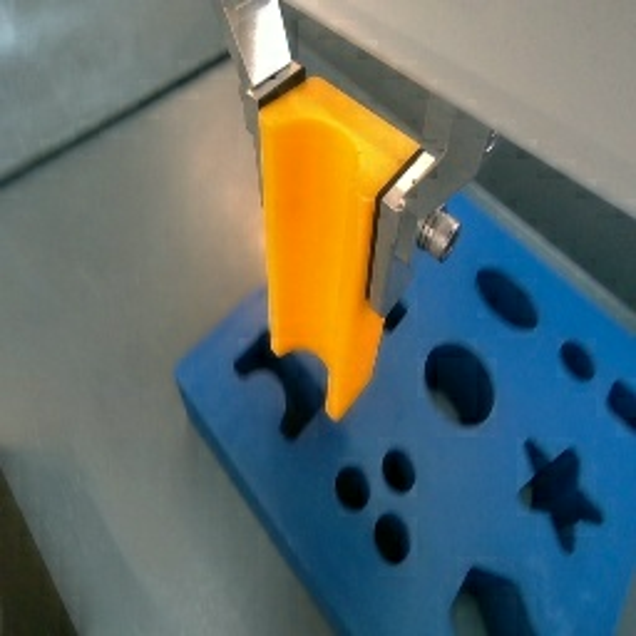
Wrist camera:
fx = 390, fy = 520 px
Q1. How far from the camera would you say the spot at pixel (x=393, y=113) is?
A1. 41.0 cm

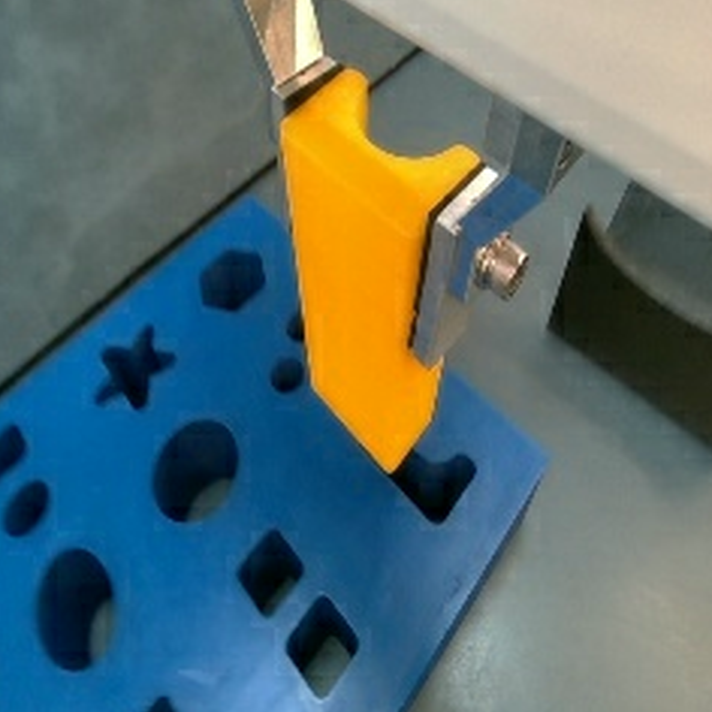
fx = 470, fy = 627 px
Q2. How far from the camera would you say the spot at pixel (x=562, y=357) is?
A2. 32.1 cm

